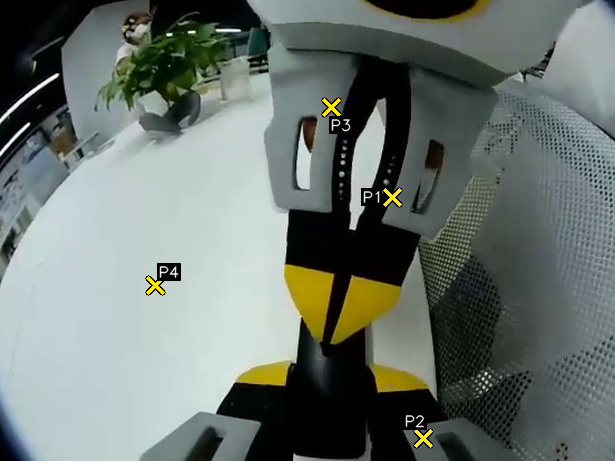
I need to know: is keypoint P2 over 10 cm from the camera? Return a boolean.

False

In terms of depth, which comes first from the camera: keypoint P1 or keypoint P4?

In the depth comparison of keypoint P1 and keypoint P4, the closer one is keypoint P1.

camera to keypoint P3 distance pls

The depth of keypoint P3 is 7.8 cm.

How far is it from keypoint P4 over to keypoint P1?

The real-world distance between keypoint P4 and keypoint P1 is approximately 20.4 cm.

